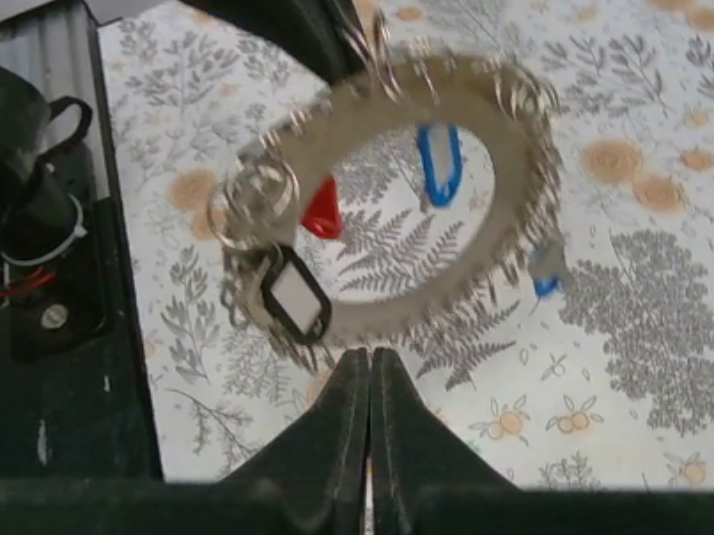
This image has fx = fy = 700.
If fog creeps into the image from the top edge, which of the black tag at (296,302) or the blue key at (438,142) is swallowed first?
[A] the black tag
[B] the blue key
B
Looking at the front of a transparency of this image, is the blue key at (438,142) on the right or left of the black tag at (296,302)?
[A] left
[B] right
B
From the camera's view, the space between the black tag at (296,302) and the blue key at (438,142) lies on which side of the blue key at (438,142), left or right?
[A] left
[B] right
A
